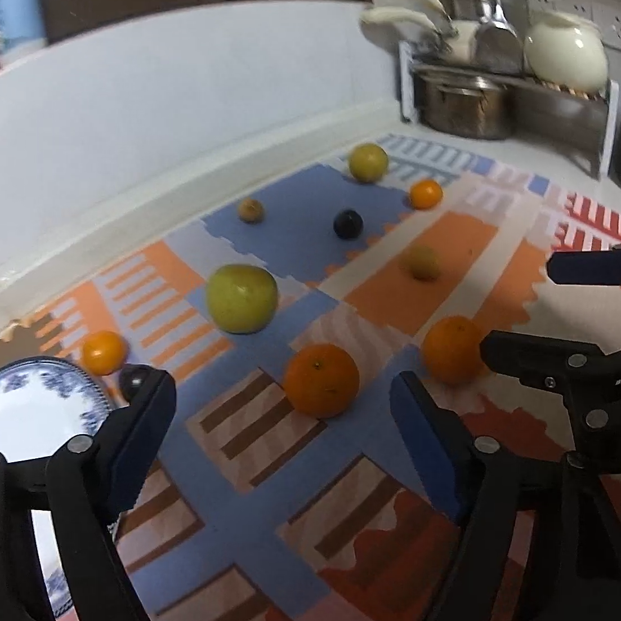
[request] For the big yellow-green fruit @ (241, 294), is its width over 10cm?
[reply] no
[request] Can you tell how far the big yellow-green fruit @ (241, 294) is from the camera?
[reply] about 21.8cm
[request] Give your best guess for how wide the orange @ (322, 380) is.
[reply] about 4.0cm
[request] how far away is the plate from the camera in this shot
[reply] about 20.5cm
